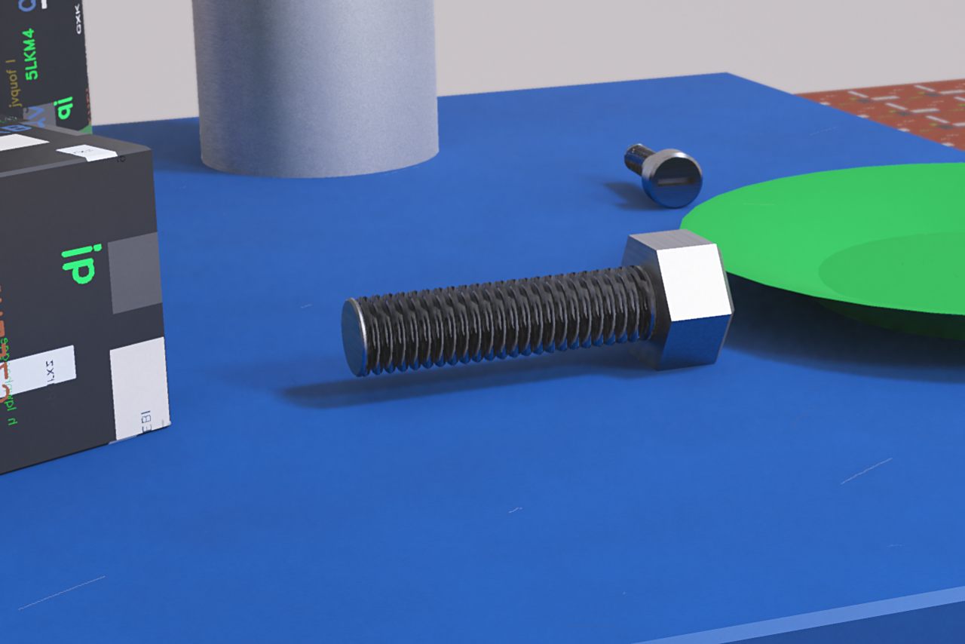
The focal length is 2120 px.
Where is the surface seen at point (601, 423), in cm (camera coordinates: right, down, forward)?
(2.8, 2.4, 49.4)

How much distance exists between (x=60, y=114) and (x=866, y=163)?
0.30 meters

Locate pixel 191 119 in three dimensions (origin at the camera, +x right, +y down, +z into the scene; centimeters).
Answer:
(-12.2, -8.5, 88.6)

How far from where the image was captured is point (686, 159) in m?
0.70

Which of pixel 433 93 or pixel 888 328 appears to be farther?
pixel 433 93

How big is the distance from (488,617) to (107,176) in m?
0.15

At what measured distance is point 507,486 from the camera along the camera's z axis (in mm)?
455

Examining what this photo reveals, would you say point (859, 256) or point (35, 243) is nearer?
point (35, 243)

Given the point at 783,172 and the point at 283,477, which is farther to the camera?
the point at 783,172

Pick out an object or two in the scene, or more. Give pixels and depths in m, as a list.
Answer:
- bolt (666, 175): 0.699 m

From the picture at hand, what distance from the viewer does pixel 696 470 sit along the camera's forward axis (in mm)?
462

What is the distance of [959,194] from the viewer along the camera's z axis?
663mm

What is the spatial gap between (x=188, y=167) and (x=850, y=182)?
257mm

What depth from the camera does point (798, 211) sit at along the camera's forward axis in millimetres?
645

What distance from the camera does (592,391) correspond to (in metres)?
0.52

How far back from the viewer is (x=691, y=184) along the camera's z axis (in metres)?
0.70

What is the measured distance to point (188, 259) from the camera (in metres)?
0.66

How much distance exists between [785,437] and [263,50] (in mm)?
336
